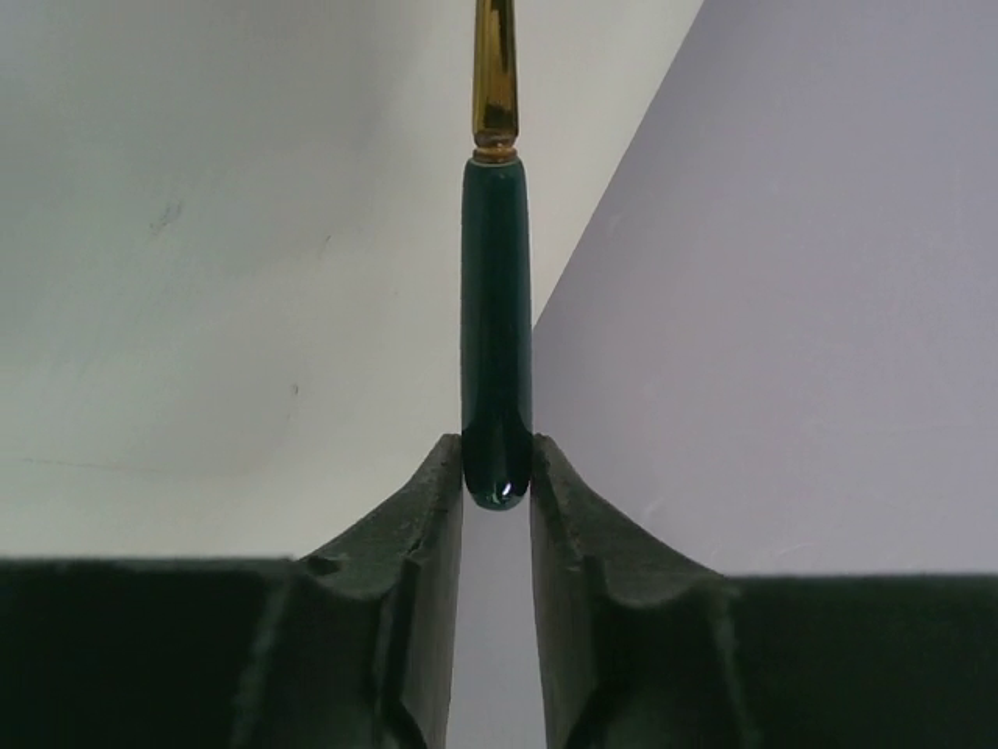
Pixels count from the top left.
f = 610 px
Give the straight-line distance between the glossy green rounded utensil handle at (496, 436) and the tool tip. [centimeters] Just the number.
2.1
